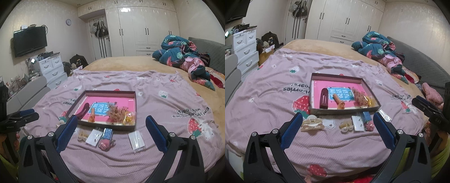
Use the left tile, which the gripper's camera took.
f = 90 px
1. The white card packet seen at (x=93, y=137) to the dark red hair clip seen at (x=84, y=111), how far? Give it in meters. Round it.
0.16 meters
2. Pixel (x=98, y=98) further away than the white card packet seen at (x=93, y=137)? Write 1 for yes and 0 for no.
1
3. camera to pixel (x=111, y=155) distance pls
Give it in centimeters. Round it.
21 centimeters
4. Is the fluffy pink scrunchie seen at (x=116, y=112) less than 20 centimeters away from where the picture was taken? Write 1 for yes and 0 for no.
0
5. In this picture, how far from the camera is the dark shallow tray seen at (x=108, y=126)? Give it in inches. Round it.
12 inches
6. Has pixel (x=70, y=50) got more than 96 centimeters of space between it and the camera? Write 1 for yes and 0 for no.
1
